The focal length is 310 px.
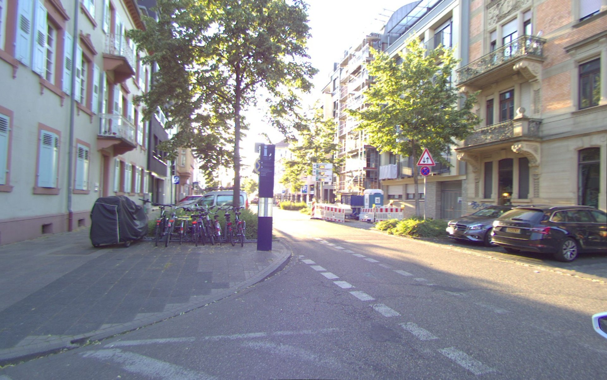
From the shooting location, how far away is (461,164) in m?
19.7

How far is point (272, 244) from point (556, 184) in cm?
1373

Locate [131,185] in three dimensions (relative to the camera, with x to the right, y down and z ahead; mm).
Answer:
(-10994, -401, 19586)

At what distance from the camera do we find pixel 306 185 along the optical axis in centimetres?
5288

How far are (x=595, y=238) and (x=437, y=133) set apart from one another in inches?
280

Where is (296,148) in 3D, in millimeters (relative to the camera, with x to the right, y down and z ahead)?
(-984, -4165, 31115)

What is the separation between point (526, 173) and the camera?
620 inches

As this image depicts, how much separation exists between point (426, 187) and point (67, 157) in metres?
21.2

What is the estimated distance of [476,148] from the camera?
18331 millimetres

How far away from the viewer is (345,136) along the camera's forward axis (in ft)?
108

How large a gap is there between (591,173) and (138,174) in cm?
2648

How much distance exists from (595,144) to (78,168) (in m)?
20.8

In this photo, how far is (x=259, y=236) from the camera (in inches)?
335

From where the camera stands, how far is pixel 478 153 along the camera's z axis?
61.2ft

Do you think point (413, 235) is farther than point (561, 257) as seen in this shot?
Yes

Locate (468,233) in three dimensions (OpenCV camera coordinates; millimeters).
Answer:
(5787, 1399, 11099)

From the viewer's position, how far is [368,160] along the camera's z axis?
99.7ft

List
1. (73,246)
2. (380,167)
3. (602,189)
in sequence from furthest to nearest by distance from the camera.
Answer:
1. (380,167)
2. (602,189)
3. (73,246)

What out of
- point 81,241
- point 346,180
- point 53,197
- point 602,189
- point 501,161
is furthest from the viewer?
point 346,180

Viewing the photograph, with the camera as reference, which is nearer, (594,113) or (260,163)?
(260,163)

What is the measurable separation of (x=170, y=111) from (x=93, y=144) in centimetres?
366

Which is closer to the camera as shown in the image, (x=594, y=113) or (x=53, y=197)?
(x=53, y=197)

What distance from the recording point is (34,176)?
899 cm
